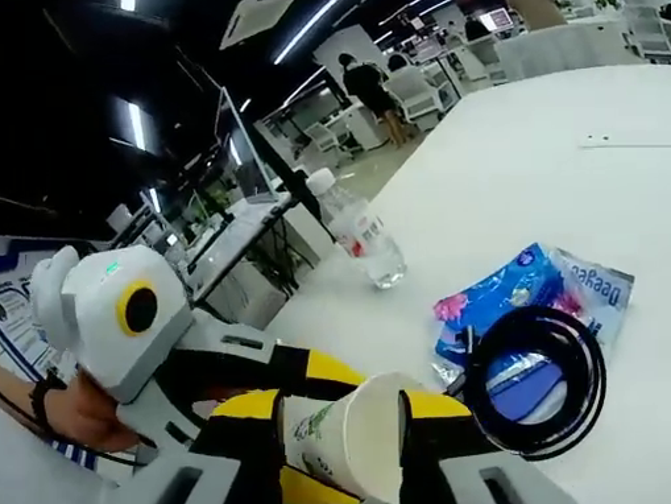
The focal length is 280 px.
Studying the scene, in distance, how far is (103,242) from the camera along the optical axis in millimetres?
3528

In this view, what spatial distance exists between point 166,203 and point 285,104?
2905 mm

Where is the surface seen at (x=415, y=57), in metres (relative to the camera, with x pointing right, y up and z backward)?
(1.007, 2.462, -2.773)

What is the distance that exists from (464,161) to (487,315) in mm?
400

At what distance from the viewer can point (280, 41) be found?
3.688 meters

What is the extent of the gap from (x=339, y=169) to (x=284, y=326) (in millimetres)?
4293

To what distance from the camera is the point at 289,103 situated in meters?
4.894

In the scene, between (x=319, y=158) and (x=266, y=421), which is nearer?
(x=266, y=421)

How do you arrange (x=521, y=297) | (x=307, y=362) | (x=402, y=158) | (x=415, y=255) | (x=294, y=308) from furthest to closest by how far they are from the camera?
1. (x=402, y=158)
2. (x=294, y=308)
3. (x=415, y=255)
4. (x=521, y=297)
5. (x=307, y=362)

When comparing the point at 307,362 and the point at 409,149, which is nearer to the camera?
the point at 307,362

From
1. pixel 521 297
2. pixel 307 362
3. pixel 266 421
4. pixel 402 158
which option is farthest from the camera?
pixel 402 158

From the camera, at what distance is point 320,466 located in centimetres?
10.0

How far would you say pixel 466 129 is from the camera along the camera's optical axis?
632 mm

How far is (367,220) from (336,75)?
559.1cm

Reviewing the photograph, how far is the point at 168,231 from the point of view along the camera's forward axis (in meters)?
4.009

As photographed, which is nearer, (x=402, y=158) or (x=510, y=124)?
(x=510, y=124)

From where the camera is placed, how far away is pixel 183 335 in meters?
0.146

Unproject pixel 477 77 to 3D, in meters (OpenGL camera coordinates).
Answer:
(2.638, 3.299, -3.941)

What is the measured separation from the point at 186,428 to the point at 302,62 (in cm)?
595.2

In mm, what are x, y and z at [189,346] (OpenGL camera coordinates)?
(-87, -55, -142)

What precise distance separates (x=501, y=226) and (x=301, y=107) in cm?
549.8

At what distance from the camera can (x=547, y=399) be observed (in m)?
0.138

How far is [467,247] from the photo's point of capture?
33.1cm
